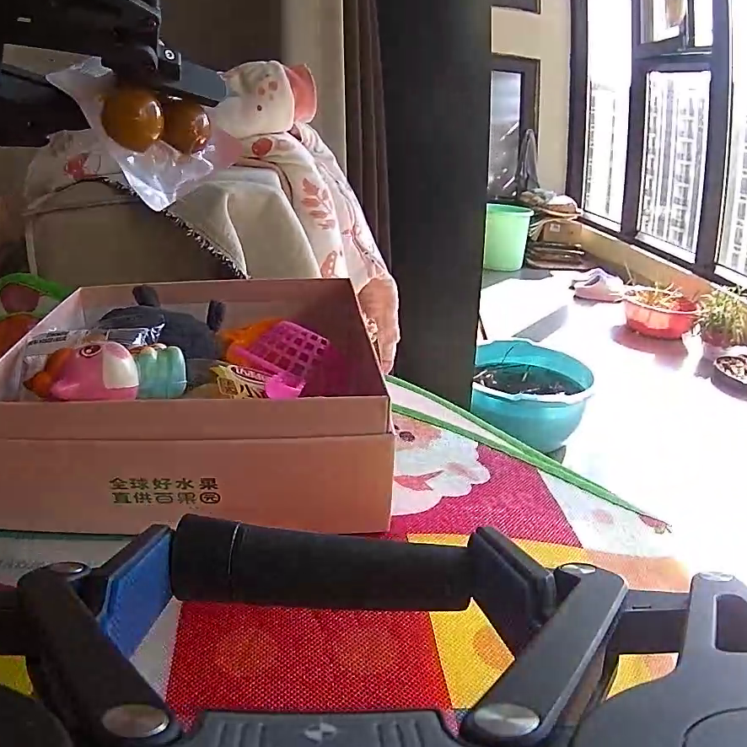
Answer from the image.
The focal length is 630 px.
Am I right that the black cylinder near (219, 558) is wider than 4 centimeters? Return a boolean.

false

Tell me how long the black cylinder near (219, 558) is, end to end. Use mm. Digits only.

61

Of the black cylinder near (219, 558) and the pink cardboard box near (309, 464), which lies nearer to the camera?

black cylinder

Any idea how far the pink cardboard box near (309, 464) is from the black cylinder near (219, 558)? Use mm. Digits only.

138

